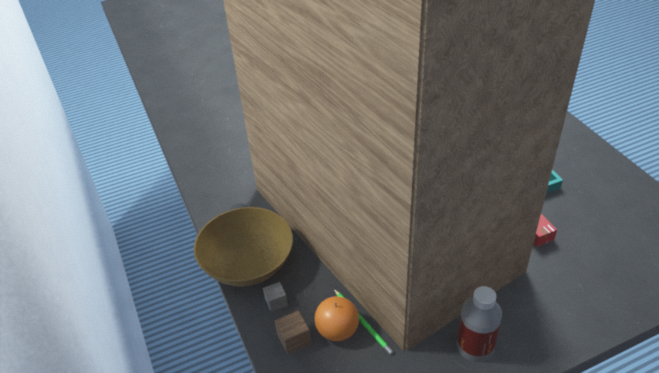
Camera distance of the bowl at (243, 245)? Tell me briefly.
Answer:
Looking through the camera, the bowl at (243, 245) is about 111.5 cm away.
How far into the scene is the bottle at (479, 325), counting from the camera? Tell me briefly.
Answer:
In camera coordinates, the bottle at (479, 325) has a depth of 87.4 cm.
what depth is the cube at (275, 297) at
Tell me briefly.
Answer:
The cube at (275, 297) lies at roughly 100.1 cm from the camera.
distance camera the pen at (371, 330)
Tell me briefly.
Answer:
Relative to the camera, the pen at (371, 330) sits at a depth of 97.2 cm.
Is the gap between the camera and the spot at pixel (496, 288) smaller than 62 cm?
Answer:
no
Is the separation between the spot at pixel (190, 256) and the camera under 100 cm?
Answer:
no
